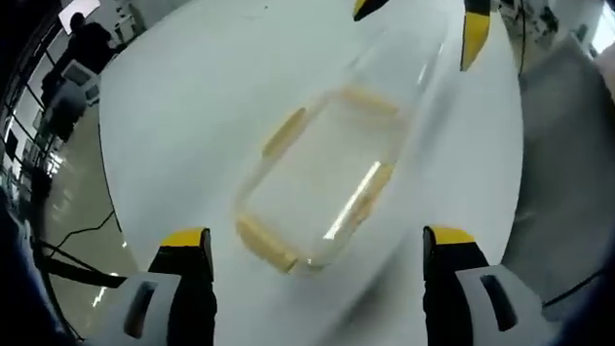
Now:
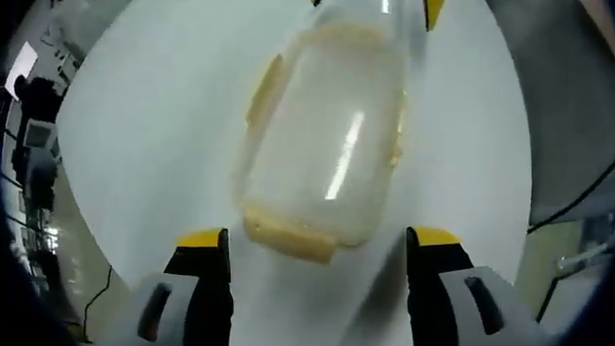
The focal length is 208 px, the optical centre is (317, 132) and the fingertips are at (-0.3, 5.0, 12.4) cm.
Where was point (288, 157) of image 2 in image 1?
[284, 189]
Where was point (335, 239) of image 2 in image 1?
[294, 255]
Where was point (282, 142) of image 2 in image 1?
[283, 177]
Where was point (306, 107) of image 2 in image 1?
[310, 157]
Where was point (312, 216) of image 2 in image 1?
[286, 234]
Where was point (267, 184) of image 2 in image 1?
[263, 203]
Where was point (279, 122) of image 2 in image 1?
[286, 162]
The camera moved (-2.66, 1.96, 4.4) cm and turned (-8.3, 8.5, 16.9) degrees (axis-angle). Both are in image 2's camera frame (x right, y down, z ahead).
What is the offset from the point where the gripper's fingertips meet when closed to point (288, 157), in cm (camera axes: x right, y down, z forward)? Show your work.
Same point in image 1: (284, 189)
Lens distortion: small
Corrected for the turn = (284, 189) rotated by (8.3, -8.5, -16.9) degrees = (267, 171)
Shift in x = 267 - 288 = -21 px
Pixels from centre = 267 - 317 = -50 px
Depth = (focal length * move right - pixels from centre * move ahead) / shift = (208 * (-2.66) - (-50) * 4.4) / (-21) = (-553.28 - (-220)) / (-21) = -333.28 / (-21) = 15.9 cm
Right of the camera = (x - centre x) * depth / focal length = (288 - 317) * 15.9 / 208 = -2.2 cm
Down from the camera = (y - centre y) * depth / focal length = (157 - 132) * 15.9 / 208 = 1.9 cm
Offset = (right, down, depth) - fingertips = (-2.2, 1.9, 15.9) - (-0.3, 5.0, 12.4) = (-1.9, -3.1, 3.5) cm
Between the fingers? no
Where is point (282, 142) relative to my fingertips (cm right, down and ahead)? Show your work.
Same point in image 1: (283, 177)
Lens distortion: small
Corrected for the turn = (283, 177) rotated by (8.3, -8.5, -16.9) degrees = (262, 160)
Shift in x = 262 - 282 = -20 px
Pixels from centre = 262 - 317 = -55 px
Depth = (focal length * move right - pixels from centre * move ahead) / shift = (208 * (-2.66) - (-55) * 4.4) / (-20) = (-553.28 - (-242)) / (-20) = -311.28 / (-20) = 15.6 cm
Right of the camera = (x - centre x) * depth / focal length = (282 - 317) * 15.6 / 208 = -2.6 cm
Down from the camera = (y - centre y) * depth / focal length = (142 - 132) * 15.6 / 208 = 0.8 cm
Offset = (right, down, depth) - fingertips = (-2.6, 0.8, 15.6) - (-0.3, 5.0, 12.4) = (-2.3, -4.2, 3.2) cm
Between the fingers? no
